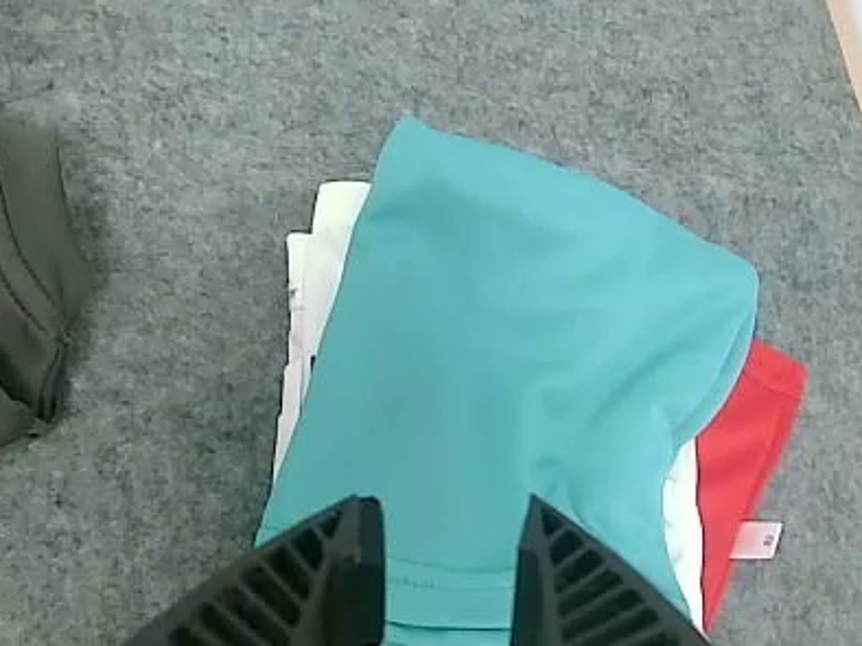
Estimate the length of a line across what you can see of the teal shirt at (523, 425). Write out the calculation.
Real span: about 11.7 cm
Opposite edges: (317, 360), (665, 470)
Span in the image = sqrt((665 - 317)^2 + (470 - 360)^2) = 365 px
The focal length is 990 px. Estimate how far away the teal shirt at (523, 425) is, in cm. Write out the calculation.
Distance from the camera = focal length * real span / span in the image = 990 * 11.7 / 365 = 31.7 cm
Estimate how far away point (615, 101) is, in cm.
44.0
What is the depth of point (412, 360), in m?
0.305
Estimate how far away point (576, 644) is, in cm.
10.3
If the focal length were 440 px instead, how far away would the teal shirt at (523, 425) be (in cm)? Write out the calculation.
Distance from the camera = focal length * real span / span in the image = 440 * 11.7 / 365 = 14.1 cm
